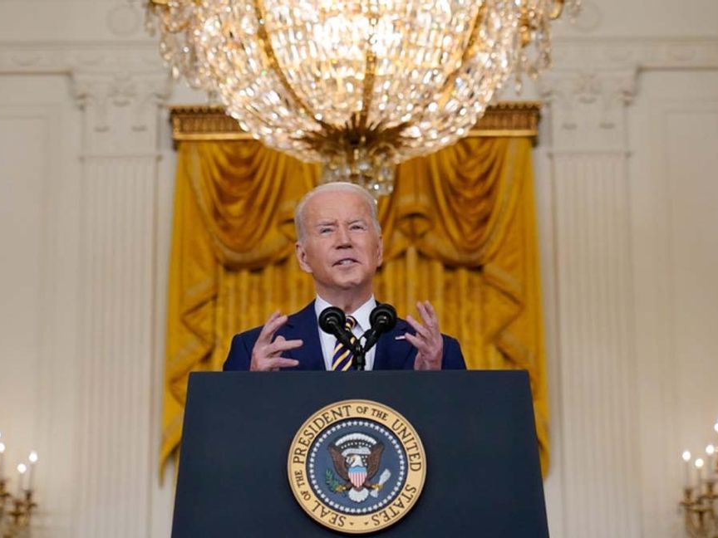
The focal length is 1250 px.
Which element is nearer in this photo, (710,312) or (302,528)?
(302,528)

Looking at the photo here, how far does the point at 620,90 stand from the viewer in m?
8.48

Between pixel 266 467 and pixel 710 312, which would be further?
pixel 710 312

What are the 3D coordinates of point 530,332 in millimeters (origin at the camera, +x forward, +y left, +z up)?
(8089, -1110, -411)

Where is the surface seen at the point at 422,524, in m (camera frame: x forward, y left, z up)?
(2.38, -0.12, -0.49)

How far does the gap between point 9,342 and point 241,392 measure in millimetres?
6183

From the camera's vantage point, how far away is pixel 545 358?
26.7ft

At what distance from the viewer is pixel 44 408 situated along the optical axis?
817cm

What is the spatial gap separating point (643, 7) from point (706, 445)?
3035mm

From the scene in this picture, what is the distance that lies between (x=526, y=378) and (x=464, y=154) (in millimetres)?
5924

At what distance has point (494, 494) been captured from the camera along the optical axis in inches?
94.8

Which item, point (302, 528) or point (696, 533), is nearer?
point (302, 528)

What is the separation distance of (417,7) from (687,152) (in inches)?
152

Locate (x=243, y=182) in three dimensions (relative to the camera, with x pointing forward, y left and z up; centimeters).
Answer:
(829, 77, 58)

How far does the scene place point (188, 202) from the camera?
27.2 feet

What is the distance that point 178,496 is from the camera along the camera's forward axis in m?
2.42

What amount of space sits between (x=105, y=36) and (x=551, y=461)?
4.17 metres

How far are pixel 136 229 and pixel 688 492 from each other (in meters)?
3.94

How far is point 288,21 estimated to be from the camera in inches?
207

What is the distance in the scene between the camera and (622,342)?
26.9 ft

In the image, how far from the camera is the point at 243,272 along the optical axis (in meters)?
8.25
